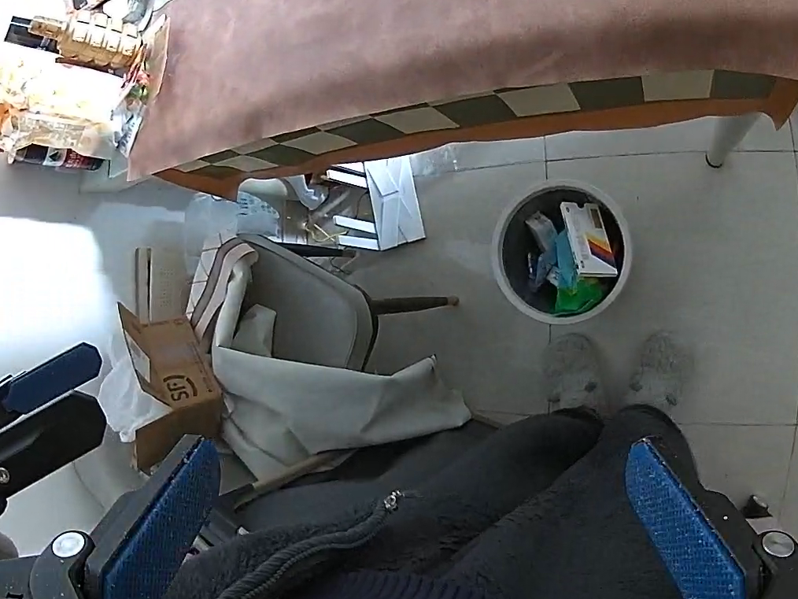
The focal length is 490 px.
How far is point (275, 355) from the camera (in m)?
0.934
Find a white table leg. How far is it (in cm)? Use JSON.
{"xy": [730, 129], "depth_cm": 70.1}
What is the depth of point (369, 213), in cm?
127.9
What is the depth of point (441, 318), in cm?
121.0
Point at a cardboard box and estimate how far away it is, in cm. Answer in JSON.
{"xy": [166, 353], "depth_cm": 79.0}
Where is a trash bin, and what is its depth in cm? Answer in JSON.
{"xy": [511, 239], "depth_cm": 90.9}
